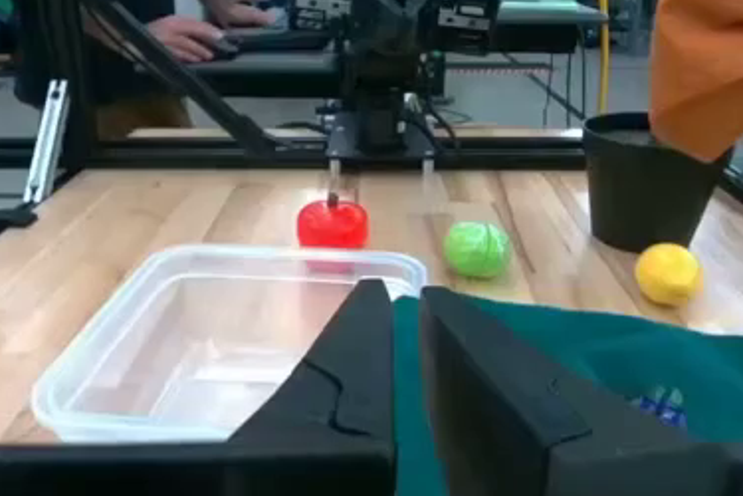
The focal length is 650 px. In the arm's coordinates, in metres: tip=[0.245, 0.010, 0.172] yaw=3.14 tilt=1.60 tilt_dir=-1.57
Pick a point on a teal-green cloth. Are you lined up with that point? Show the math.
Teal-green cloth: pixel (738, 375)
Where the gripper would land if it went straight down: below the image
Gap right in the image ≈ 0.226 m
Gap up in the image ≈ 0.225 m
Image right, in the arm's axes = (cos(yaw), sin(yaw)) = (cos(3.14), sin(3.14)) = (-1.000, 0.002)
Image up, in the arm's axes = (-sin(yaw), cos(yaw)) = (-0.002, -1.000)
Move = gap right · image right + gap up · image up = 0.226 · (-1.000, 0.002) + 0.225 · (-0.002, -1.000) = (-0.226, -0.225) m
Goal = tip + move = (0.245, 0.010) + (-0.226, -0.225) = (0.019, -0.215) m
Distance to move = √((-0.226)² + (-0.225)²) = 0.319 m
Lined up (within 0.02 m)? 0.319 ≥ 0.02, so no
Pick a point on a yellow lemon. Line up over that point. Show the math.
Yellow lemon: pixel (666, 268)
Where the gripper would land if it went straight down: below the image
Gap right in the image ≈ 0.223 m
Gap up in the image ≈ 0.316 m
Image right, in the arm's axes = (cos(yaw), sin(yaw)) = (cos(3.14), sin(3.14)) = (-1.000, 0.002)
Image up, in the arm's axes = (-sin(yaw), cos(yaw)) = (-0.002, -1.000)
Move = gap right · image right + gap up · image up = 0.223 · (-1.000, 0.002) + 0.316 · (-0.002, -1.000) = (-0.224, -0.316) m
Goal = tip + move = (0.245, 0.010) + (-0.224, -0.316) = (0.021, -0.306) m
Distance to move = √((-0.224)² + (-0.316)²) = 0.387 m
Lined up before moving (within 0.02 m)? 0.387 ≥ 0.02, so no
